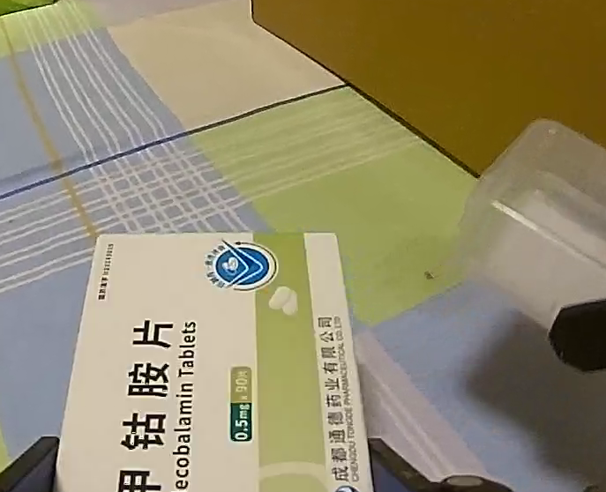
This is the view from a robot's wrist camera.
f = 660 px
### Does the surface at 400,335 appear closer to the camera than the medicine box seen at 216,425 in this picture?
Nope.

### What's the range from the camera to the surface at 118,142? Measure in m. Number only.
0.33

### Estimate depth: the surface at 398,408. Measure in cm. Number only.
22

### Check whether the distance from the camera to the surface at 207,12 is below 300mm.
Nope.

